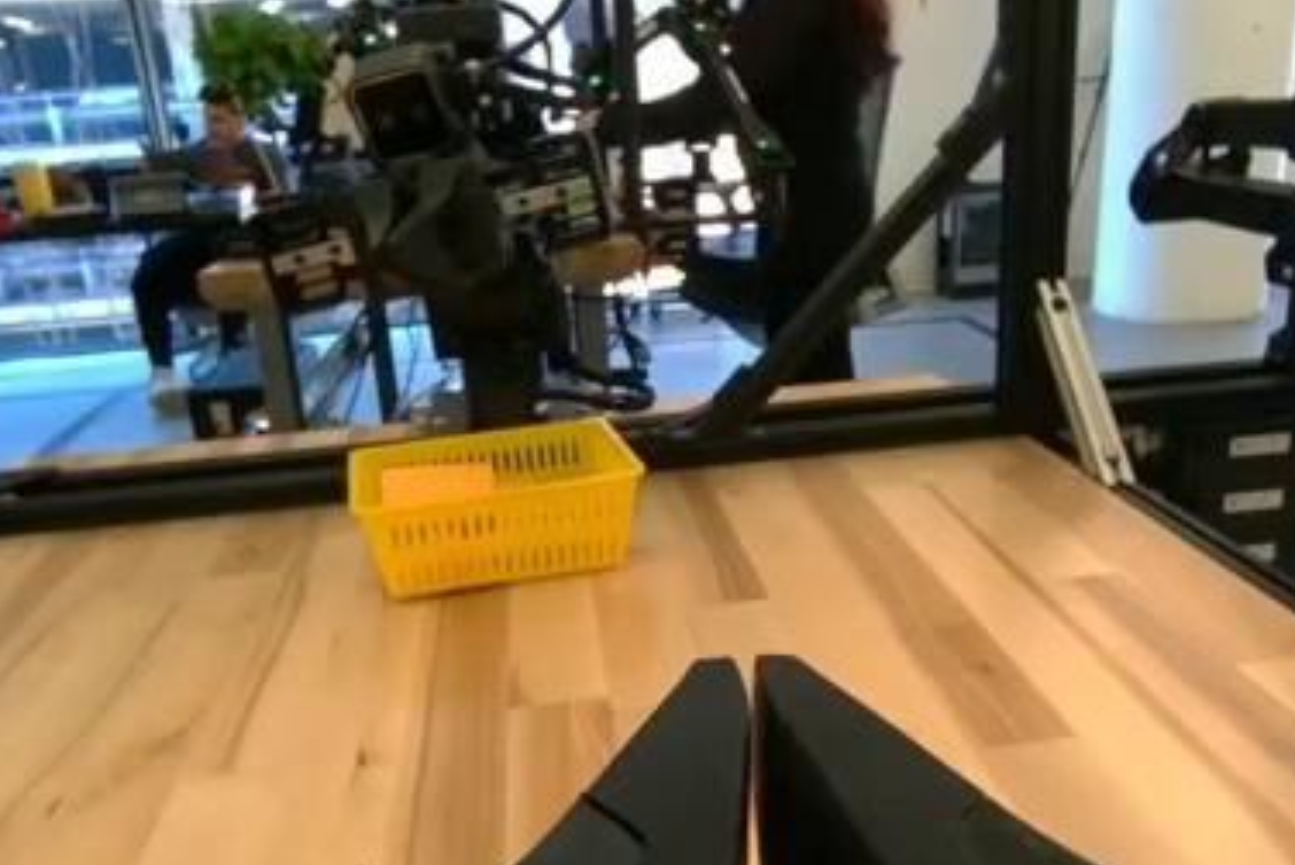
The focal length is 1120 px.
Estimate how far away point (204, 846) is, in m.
0.399
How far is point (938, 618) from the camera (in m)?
0.532
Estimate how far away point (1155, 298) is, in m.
3.681
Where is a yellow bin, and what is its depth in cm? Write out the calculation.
Position in the image: (549, 525)
Opposite edges: (362, 527), (638, 486)
Apparent span = √((638 - 362)² + (527 - 486)²) = 279 px
Physical span ≈ 14.3 cm
Distance = focal length · physical span / apparent span = 1120 · 14.3 / 279 = 57.4 cm
